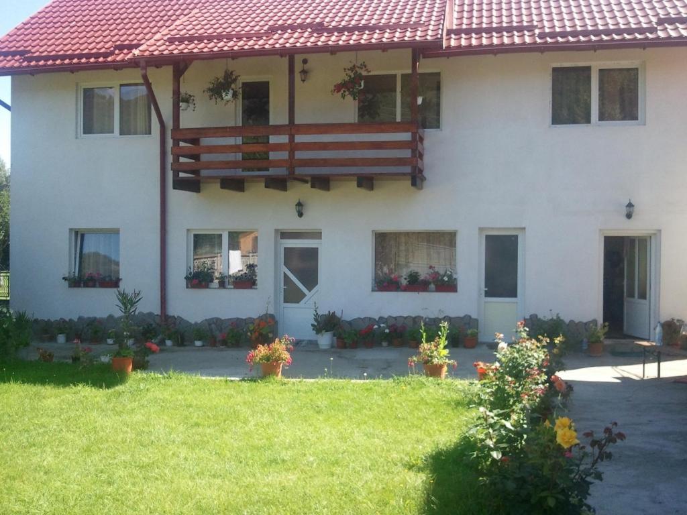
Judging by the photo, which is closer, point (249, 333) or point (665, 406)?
point (665, 406)

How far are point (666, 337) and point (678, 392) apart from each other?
12.7 feet

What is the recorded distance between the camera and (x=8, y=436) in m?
7.23

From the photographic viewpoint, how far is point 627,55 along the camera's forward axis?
13.1 m

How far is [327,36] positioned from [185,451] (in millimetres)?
8628

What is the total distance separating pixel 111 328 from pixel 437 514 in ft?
36.0

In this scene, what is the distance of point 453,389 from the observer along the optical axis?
9.00 m

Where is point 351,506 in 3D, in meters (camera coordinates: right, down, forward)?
(0.06, 1.83, 5.34)

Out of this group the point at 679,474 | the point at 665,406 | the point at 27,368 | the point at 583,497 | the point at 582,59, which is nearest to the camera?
the point at 583,497

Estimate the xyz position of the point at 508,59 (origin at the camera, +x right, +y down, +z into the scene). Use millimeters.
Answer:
(3051, -3672, 13453)

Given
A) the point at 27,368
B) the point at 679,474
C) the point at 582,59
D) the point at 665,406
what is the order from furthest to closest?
the point at 582,59 → the point at 27,368 → the point at 665,406 → the point at 679,474

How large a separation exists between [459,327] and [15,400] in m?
7.58

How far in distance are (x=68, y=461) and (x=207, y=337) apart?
762 centimetres

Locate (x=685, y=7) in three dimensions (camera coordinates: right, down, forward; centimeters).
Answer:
(622, -455, 1323)

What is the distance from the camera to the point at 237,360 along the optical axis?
12188 millimetres

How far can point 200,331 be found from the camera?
14.0m

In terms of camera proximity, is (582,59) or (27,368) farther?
(582,59)

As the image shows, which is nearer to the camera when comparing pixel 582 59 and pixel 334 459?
pixel 334 459

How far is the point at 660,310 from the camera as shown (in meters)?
13.0

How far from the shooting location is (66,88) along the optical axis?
49.7ft

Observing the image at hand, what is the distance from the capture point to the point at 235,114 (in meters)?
14.6

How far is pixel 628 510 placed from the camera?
5.29 metres

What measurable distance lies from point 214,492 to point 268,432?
65.3 inches
